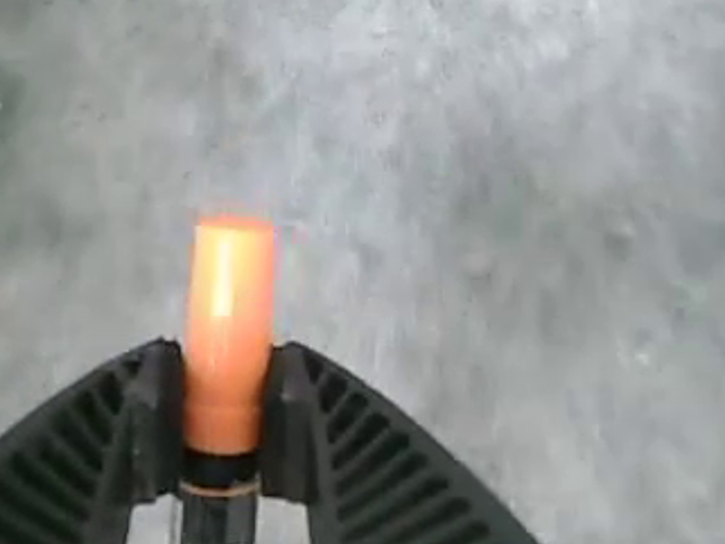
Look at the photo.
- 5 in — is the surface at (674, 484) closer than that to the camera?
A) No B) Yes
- A)
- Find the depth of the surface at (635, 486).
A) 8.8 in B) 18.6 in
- A)
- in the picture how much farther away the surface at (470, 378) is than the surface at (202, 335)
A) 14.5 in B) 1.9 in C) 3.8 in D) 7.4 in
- C)
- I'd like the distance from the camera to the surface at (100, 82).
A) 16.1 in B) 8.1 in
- B)
